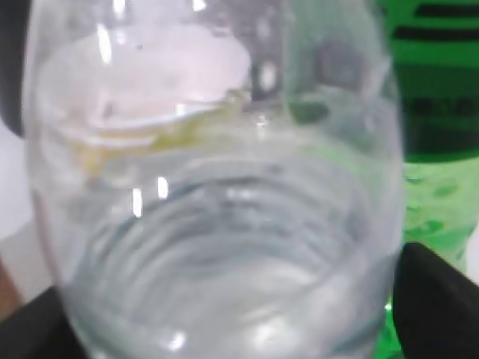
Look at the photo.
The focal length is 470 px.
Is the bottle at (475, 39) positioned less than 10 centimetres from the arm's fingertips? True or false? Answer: true
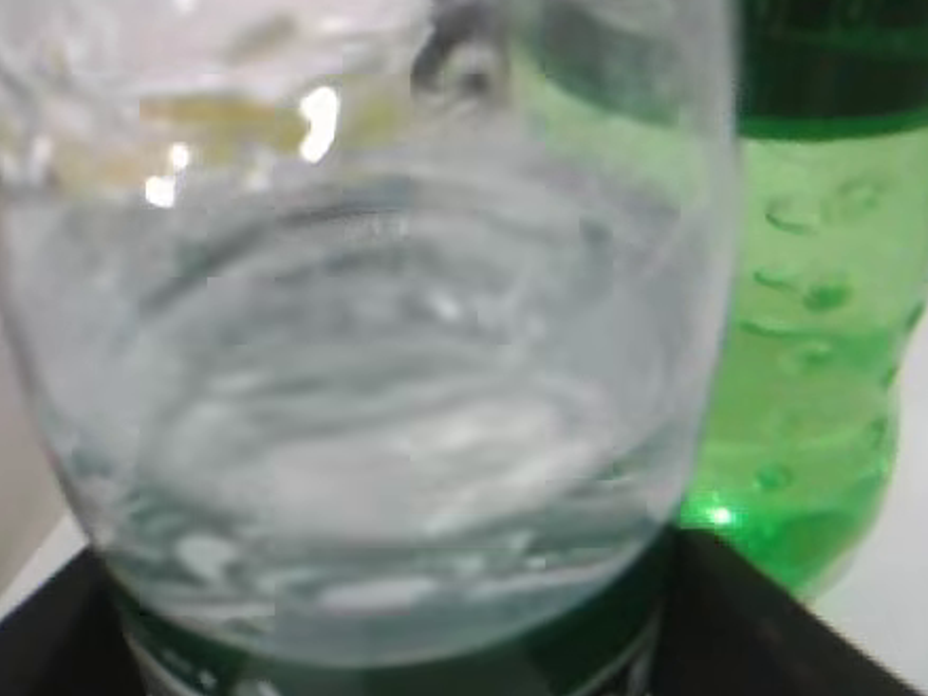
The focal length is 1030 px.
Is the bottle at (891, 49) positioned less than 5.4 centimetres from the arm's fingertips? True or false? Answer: false
